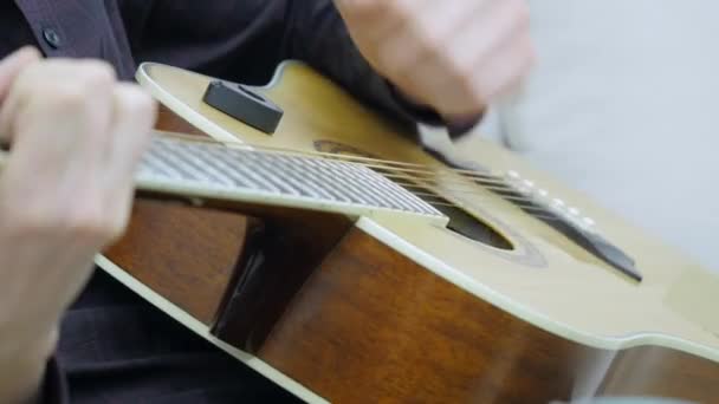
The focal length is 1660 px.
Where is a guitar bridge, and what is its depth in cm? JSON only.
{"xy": [567, 222], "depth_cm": 132.8}
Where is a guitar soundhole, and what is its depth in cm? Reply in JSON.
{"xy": [431, 197], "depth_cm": 118.9}
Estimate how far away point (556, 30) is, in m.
1.694
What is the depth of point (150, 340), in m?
1.092
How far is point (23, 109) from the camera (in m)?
0.797
